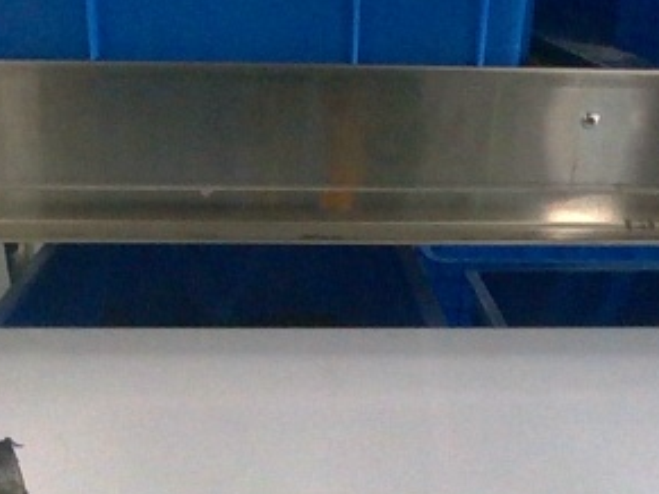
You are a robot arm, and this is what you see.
The point at (429, 82) lies at roughly forty-eight centimetres from the camera.
The depth at the point at (89, 7) is forty-five centimetres.
In camera coordinates, the point at (501, 420) has a depth of fifty-one centimetres.
The distance separating the point at (429, 82) and the point at (501, 420) is roughly nineteen centimetres.
